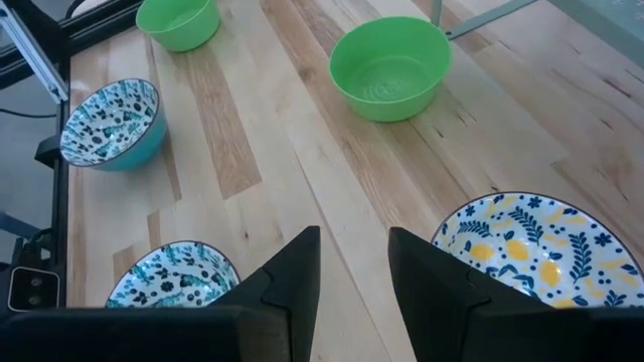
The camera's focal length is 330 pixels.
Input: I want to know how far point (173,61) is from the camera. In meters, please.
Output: 0.47
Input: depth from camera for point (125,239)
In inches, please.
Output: 14
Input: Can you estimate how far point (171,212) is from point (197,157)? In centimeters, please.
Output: 7
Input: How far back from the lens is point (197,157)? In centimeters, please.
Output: 38
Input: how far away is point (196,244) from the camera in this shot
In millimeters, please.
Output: 260
